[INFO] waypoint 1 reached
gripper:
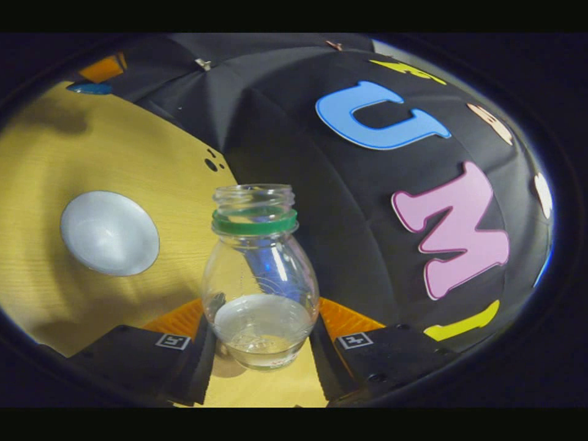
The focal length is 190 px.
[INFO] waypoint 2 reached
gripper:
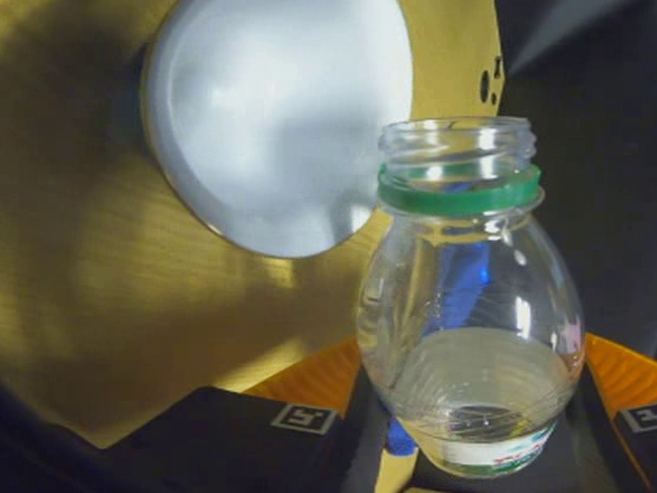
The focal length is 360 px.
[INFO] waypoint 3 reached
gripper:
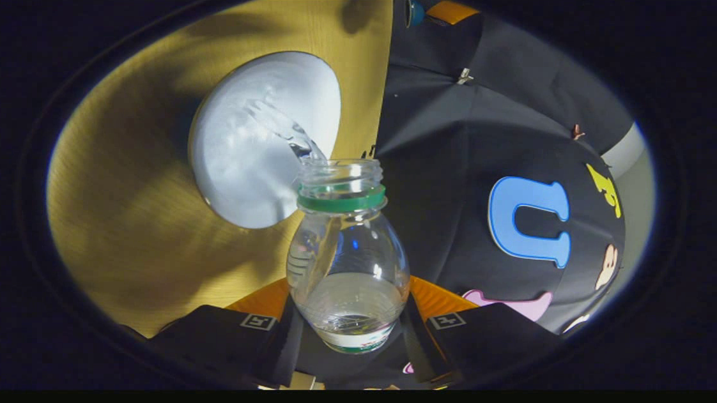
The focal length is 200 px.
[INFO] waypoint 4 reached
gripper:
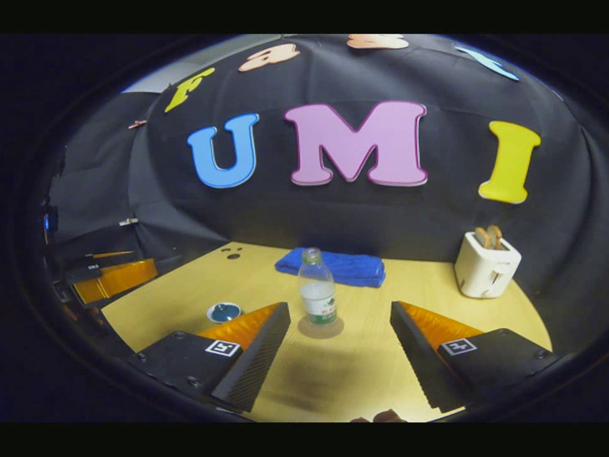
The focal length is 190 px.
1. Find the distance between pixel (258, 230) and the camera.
Pixel (258, 230) lies at roughly 28.8 in from the camera.
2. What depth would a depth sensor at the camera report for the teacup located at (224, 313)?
The z-distance from the camera to the teacup located at (224, 313) is 15.3 in.
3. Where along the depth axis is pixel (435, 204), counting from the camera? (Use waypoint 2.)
The camera sees pixel (435, 204) at a depth of 3.1 in.
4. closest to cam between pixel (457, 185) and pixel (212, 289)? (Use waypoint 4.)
From the camera's viewpoint, the closer of pixel (457, 185) and pixel (212, 289) is pixel (457, 185).
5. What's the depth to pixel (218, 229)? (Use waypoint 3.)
Pixel (218, 229) appears at a camera distance of 4.3 in.
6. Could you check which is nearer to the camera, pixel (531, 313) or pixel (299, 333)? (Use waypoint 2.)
Looking at pixel (531, 313) and pixel (299, 333), what sits nearer the lens is pixel (531, 313).
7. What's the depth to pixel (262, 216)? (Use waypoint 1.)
Seen from the camera, pixel (262, 216) lies at a depth of 3.3 in.
